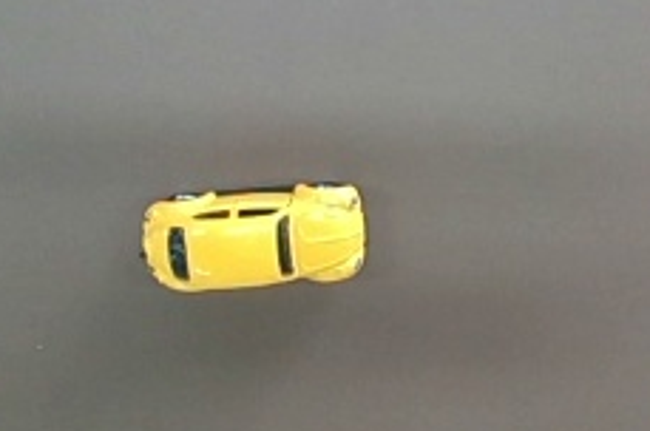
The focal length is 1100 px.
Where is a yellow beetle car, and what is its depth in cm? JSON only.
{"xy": [273, 233], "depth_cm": 51.5}
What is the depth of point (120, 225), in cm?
54.4
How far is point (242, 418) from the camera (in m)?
0.566
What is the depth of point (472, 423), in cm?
58.0
